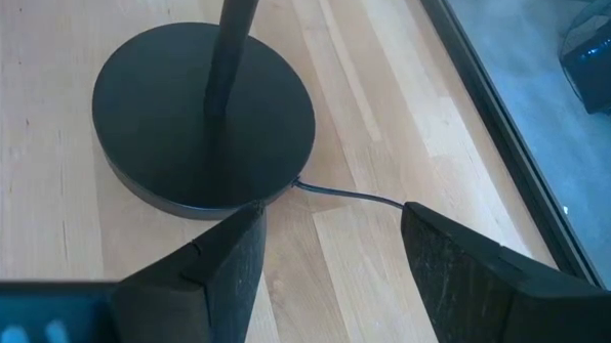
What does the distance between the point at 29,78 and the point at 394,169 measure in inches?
11.33

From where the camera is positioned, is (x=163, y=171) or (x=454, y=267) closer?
(x=454, y=267)

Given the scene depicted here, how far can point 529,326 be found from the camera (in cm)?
5.4

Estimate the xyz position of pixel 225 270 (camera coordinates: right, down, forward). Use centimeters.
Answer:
(-1.7, 2.1, 7.2)

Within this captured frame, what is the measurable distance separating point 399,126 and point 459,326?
27.2 centimetres

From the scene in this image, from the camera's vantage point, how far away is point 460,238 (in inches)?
3.10

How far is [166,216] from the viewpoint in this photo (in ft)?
0.719

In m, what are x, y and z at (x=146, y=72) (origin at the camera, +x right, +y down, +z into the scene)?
(-0.109, -0.068, 0.225)

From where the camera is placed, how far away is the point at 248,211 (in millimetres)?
99

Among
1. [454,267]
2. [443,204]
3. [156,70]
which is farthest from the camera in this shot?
[443,204]

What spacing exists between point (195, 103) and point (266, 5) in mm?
161

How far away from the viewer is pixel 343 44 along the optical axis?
0.347 meters

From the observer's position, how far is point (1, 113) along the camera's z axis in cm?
20.9

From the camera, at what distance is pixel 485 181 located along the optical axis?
0.340 meters

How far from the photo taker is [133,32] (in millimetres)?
266

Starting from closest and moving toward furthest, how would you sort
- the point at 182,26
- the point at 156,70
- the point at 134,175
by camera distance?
the point at 134,175 < the point at 156,70 < the point at 182,26

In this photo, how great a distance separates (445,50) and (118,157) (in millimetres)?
379

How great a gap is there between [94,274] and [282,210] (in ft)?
0.407

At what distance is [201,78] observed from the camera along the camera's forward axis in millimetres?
238

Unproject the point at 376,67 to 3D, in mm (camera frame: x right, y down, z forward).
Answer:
(75, -111, 351)

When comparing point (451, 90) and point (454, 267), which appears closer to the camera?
point (454, 267)

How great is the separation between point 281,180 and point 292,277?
6.8 cm

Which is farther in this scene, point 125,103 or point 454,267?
point 125,103
